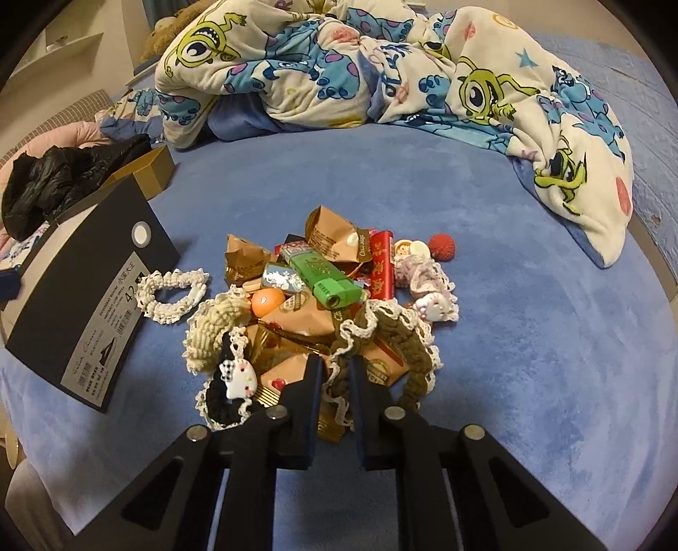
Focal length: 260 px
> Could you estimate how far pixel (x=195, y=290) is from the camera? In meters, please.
That's 0.216 m.
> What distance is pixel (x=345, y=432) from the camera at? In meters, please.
About 0.137 m from the camera.
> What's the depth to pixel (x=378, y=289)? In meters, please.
About 0.181 m from the camera.
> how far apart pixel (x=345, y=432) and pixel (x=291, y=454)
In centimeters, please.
It's about 8.2 cm.
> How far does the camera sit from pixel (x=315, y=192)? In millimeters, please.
The camera is 313 mm from pixel (x=315, y=192).
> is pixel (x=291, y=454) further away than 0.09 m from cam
No
